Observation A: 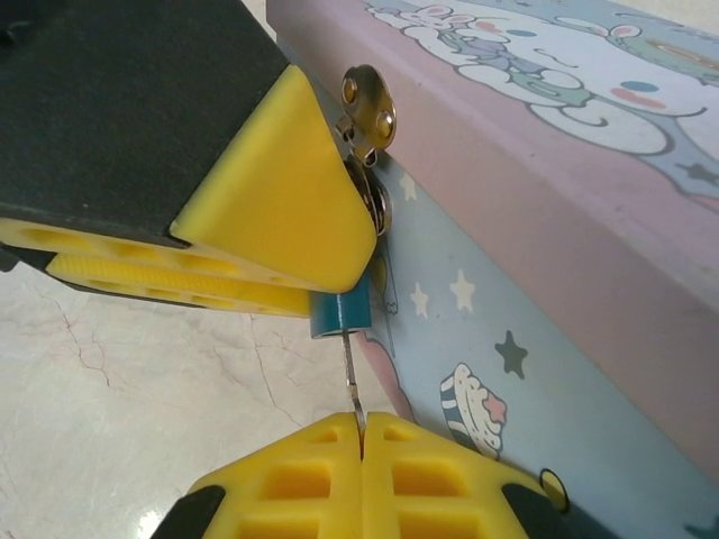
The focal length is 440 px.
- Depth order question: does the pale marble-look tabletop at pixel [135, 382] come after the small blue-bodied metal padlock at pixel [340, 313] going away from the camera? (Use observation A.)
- yep
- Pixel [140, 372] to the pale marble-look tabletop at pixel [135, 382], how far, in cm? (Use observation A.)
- 0.5 cm
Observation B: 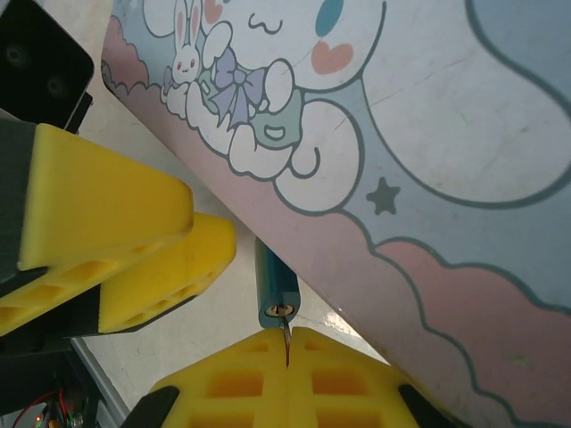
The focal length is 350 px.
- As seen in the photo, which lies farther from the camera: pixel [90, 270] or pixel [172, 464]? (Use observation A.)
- pixel [172, 464]
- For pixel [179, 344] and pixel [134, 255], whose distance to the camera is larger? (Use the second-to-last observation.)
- pixel [179, 344]
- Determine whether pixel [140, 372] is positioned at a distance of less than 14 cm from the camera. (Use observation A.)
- nope
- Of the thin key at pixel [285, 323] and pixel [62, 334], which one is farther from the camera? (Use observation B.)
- pixel [62, 334]
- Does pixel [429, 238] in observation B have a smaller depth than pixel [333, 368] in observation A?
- yep
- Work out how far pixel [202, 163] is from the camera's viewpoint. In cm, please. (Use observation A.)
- 6.4 cm
